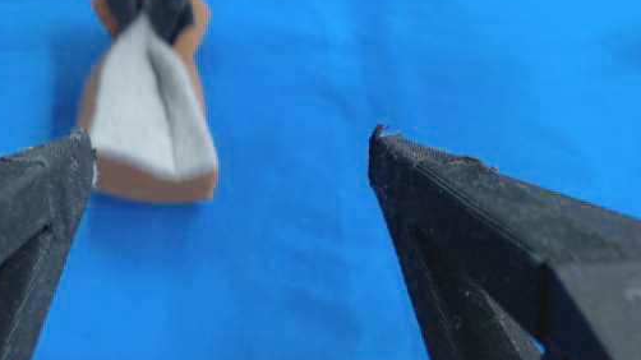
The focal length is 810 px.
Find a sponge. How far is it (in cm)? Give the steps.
Pixel: (141, 112)
Endpoints: (141, 14), (151, 202)
Size in the image = √((151 − 141)² + (202 − 14)²) = 188 px
Real size ≈ 7.0 cm
Distance from the camera = focal length × real size ÷ size in the image = 810 × 7.0 ÷ 188 = 30.2 cm
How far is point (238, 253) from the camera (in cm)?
31.7
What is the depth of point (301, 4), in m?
0.38
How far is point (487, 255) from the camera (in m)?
0.10
